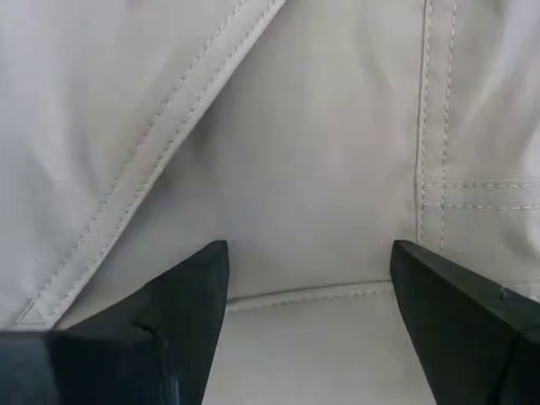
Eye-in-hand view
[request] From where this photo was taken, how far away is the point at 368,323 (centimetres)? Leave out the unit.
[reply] 12.1
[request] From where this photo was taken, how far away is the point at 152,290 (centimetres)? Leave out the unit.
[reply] 7.3
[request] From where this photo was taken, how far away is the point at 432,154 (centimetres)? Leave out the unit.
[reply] 10.9
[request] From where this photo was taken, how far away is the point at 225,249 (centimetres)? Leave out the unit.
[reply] 10.2
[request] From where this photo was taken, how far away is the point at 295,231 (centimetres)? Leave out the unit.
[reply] 11.5
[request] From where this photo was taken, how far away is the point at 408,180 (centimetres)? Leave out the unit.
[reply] 11.0
